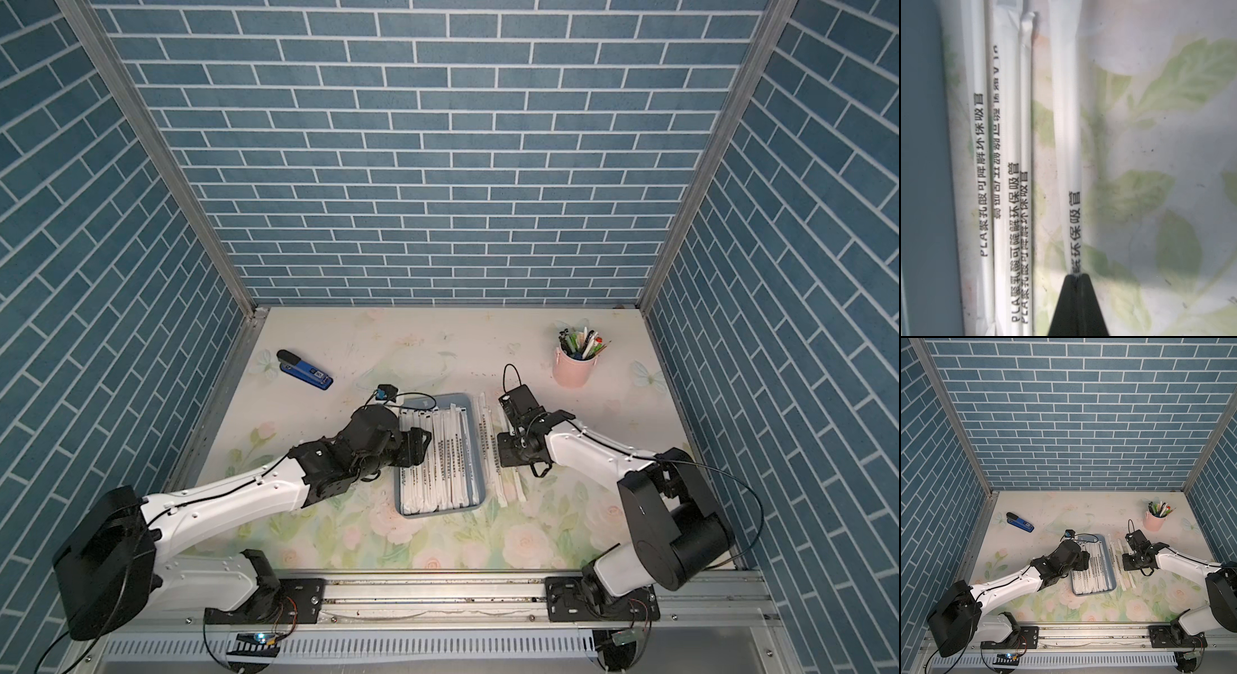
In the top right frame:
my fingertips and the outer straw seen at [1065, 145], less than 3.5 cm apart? nope
